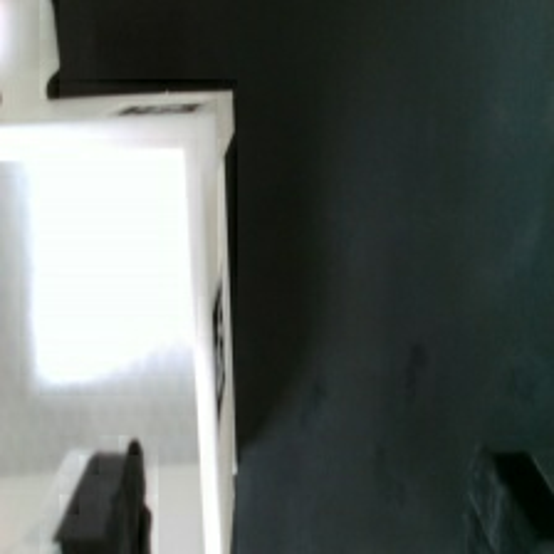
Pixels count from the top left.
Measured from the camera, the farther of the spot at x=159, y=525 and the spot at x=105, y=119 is the spot at x=159, y=525.
